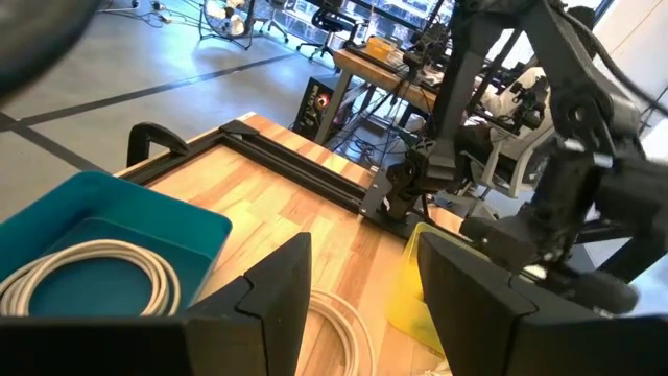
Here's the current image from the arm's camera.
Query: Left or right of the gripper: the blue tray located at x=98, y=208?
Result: The blue tray located at x=98, y=208? left.
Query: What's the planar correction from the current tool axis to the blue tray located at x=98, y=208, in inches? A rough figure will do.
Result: Move the gripper 12 in to the left and 4 in down.
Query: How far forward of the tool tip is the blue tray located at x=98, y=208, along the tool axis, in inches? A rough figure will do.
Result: It's 11 in.
